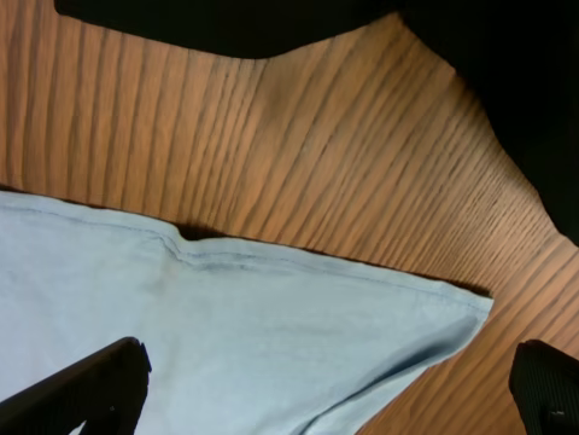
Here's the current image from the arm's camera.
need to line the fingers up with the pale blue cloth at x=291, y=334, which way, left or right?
Left
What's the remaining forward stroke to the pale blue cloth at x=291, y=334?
12.5 centimetres
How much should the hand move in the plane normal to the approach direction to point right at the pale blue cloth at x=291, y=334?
2.5 centimetres to the left; 10.2 centimetres down
